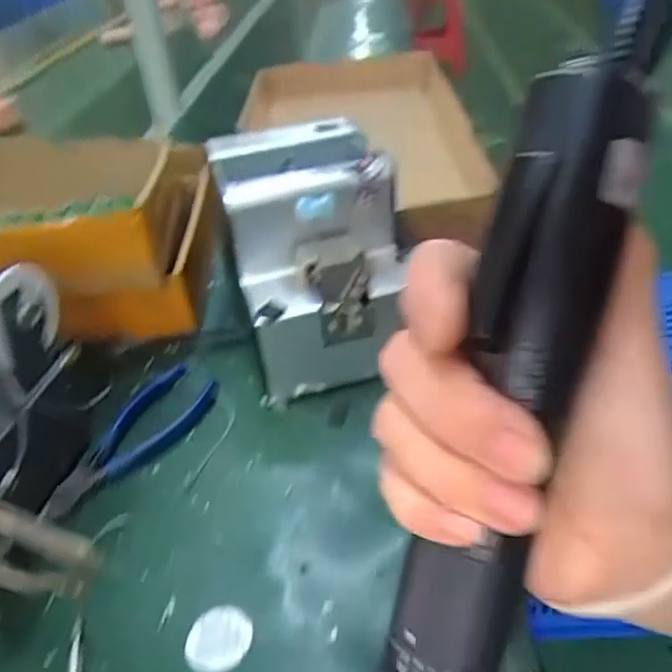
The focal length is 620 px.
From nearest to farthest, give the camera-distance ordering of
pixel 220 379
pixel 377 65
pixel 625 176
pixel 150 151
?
pixel 625 176 → pixel 220 379 → pixel 150 151 → pixel 377 65

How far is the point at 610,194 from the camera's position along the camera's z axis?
0.17 m

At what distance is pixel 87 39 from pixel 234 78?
58.5 cm

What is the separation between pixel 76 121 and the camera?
5.397ft

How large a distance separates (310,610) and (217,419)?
0.16 meters

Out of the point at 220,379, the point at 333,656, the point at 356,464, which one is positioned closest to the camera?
the point at 333,656

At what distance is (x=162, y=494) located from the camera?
0.41m

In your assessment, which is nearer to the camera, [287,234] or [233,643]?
[233,643]

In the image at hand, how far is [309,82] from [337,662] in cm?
88.0

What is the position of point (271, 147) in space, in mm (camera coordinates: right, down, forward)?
(-52, -151, 498)

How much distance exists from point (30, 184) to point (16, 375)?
0.30 metres

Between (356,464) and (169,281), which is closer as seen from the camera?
(356,464)

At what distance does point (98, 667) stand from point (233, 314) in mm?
298

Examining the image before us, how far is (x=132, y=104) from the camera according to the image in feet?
5.06

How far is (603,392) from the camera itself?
0.17 m

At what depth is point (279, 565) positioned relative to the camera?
0.37 m

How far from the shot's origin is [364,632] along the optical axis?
33.1 centimetres

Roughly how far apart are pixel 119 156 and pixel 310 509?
1.310ft

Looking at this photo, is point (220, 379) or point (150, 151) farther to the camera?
point (150, 151)

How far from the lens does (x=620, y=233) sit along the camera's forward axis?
17.1cm

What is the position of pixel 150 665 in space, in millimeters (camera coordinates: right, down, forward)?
(-95, 169, 319)

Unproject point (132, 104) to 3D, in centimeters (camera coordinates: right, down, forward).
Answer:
(-50.6, -57.5, 154.3)

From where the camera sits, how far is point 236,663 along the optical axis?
1.044 feet
